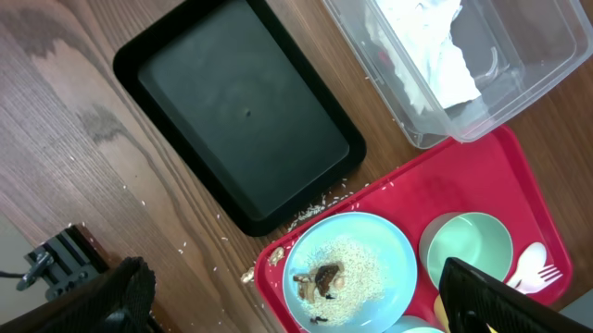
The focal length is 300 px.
Seen from the wrist camera, the light blue plate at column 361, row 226 is offset from the fingertips by 8.9 centimeters right.
The hand-frame displacement from the fingertips to the black tray at column 219, row 78 is 10.1 centimeters left, 0.5 centimeters up and 32.9 centimeters forward.
Relative to the gripper, the red tray at column 468, row 177 is on the right.
